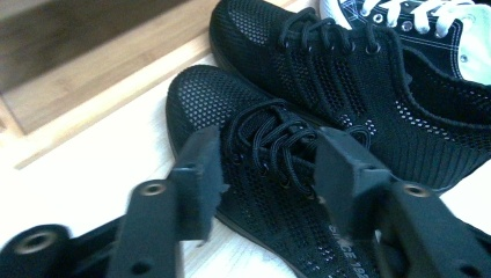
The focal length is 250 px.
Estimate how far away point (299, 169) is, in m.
0.154
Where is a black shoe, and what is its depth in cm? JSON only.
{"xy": [270, 209], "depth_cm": 17.0}
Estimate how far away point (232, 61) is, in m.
0.248
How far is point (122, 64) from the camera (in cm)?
26.5
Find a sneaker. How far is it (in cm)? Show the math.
Position in the image: (413, 112)
Edges: (328, 122), (384, 28)
Size in pixels = √((384 - 328)² + (122 - 28)²) = 109 px
Real size ≈ 7.8 cm
Distance from the camera = focal length × real size / size in pixels = 250 × 7.8 / 109 = 17.9 cm
